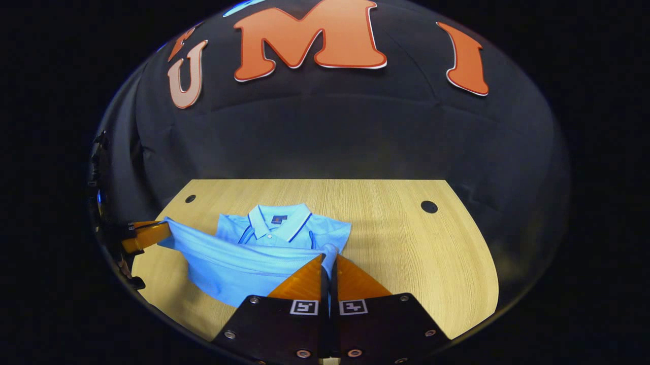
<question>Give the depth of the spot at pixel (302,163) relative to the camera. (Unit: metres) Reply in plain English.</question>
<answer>It's about 0.468 meters away.</answer>
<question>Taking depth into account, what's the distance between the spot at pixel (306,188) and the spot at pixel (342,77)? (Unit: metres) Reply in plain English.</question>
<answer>Approximately 0.349 meters.</answer>
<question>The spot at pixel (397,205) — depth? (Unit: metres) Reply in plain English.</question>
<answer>It's about 0.395 meters away.</answer>
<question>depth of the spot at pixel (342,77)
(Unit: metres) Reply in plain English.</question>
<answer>0.266 meters.</answer>
